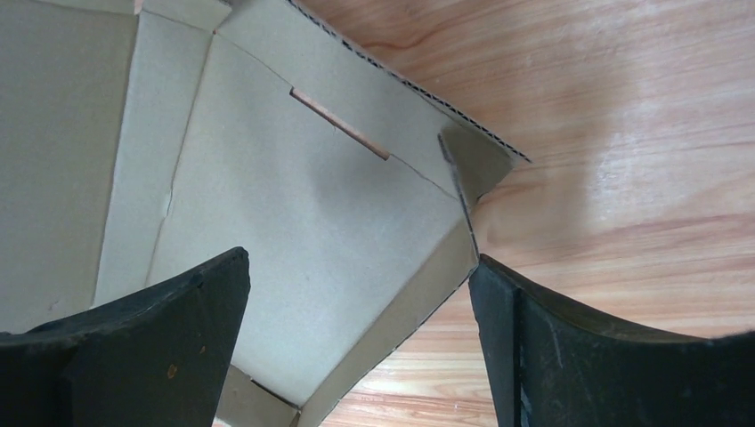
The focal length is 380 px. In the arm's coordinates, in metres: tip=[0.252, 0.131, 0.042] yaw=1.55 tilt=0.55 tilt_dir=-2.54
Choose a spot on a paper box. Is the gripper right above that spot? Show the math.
Paper box: at (211, 132)
Where the gripper would land: (379, 228)
Offset right in the picture: about -0.081 m
Offset up in the picture: about 0.038 m
Picture right, in the arm's axes = (cos(yaw), sin(yaw)) = (cos(1.55), sin(1.55)) = (0.021, 1.000)
Picture up, in the arm's axes = (-sin(yaw), cos(yaw)) = (-1.000, 0.021)
Move = offset right * picture right + offset up * picture up = -0.081 * (0.021, 1.000) + 0.038 * (-1.000, 0.021) = (-0.040, -0.080) m
New position = tip + move = (0.252, 0.131) + (-0.040, -0.080) = (0.212, 0.051) m
Distance to move = sqrt((-0.040)^2 + (-0.080)^2) = 0.089 m
Lined up (within 0.02 m)? 0.089 >= 0.02, so no
